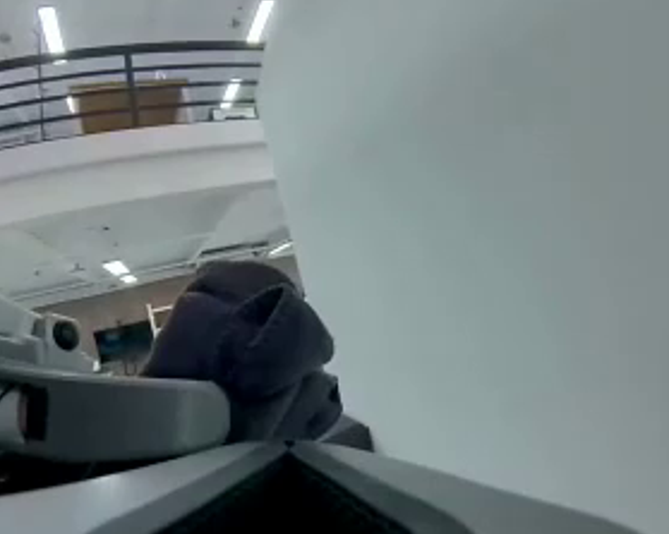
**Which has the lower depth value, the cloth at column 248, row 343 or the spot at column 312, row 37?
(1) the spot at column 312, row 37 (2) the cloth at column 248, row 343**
(2)

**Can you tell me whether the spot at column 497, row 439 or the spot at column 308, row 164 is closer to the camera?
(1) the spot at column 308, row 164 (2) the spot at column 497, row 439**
(2)

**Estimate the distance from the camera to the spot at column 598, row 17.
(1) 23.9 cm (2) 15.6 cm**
(1)

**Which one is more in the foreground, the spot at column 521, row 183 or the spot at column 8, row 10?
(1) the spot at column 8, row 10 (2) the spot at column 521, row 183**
(2)

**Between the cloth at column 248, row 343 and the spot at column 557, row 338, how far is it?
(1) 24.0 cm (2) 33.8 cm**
(2)

